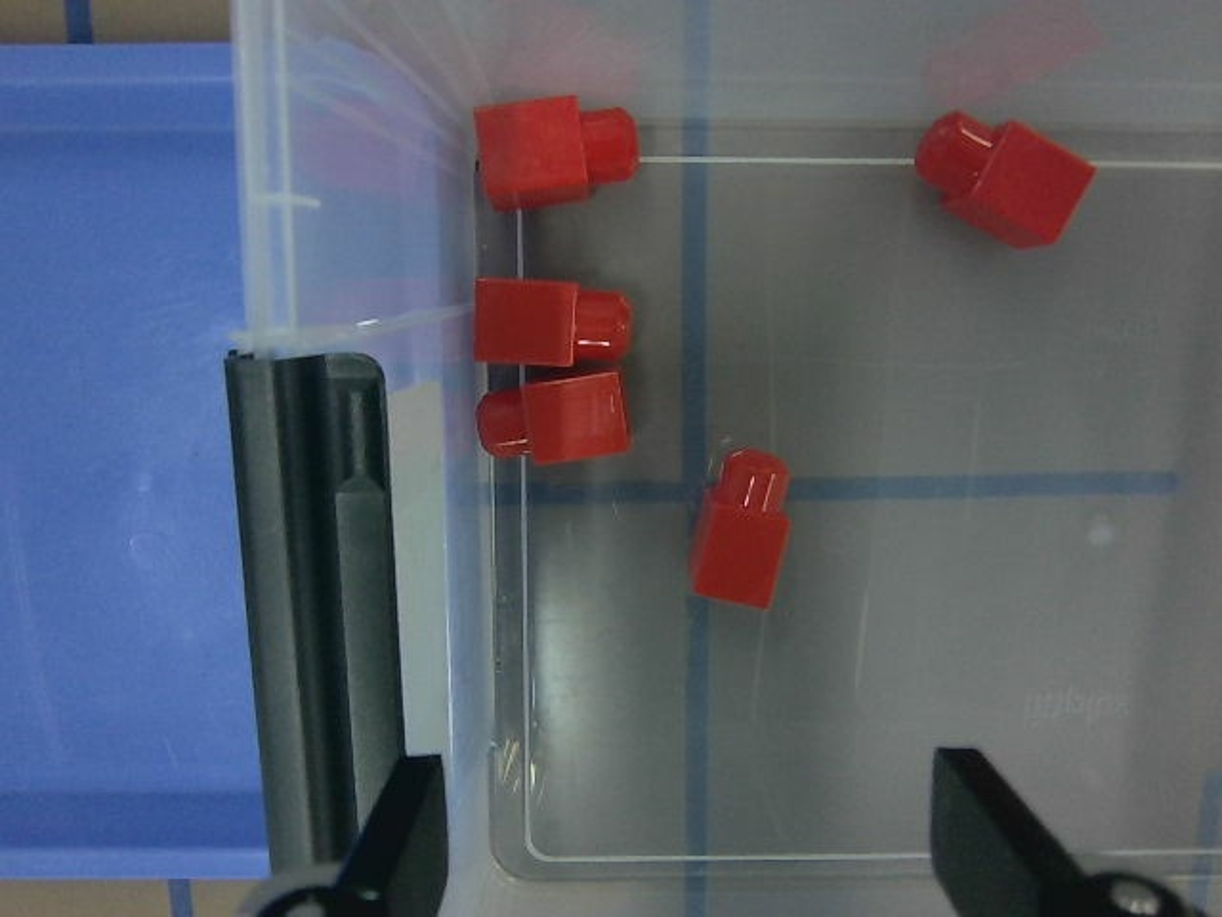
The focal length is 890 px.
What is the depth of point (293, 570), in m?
0.20
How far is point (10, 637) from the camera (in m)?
0.38
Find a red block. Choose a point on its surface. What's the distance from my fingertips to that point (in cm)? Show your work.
Where the fingertips would meet: at (684, 779), depth: about 16.0 cm
Red block: at (1007, 180), depth: about 31.7 cm
Forward = object depth - fingertip depth = 31.7 - 16.0 = 15.7 cm
Right of the fingertips: about 12.8 cm
Down from the fingertips: about -15.8 cm
Total distance = sqrt(forward^2 + right^2 + down^2) = sqrt(15.7^2 + 12.8^2 + (-15.8)^2) = 25.7 cm
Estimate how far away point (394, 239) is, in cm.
25.6
